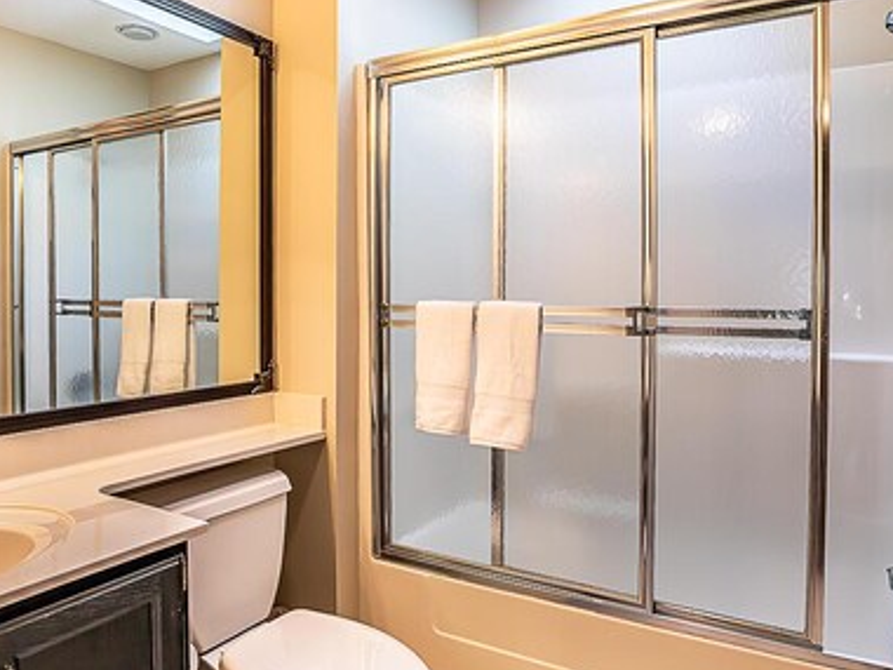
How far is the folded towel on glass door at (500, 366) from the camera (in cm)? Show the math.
Edge pixels: (508, 300), (499, 450)
Real size ≈ 40.1 cm
Size in pixels = √((508 − 499)² + (450 − 300)²) = 150 px
Focal length ≈ 720 px
Distance = focal length × real size ÷ size in pixels = 720 × 40.1 ÷ 150 = 192.5 cm
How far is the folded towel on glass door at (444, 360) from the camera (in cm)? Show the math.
Edge pixels: (444, 300), (444, 435)
Real size ≈ 38.0 cm
Size in pixels = 435 − 300 = 135 px
Distance = focal length × real size ÷ size in pixels = 720 × 38.0 ÷ 135 = 202.7 cm
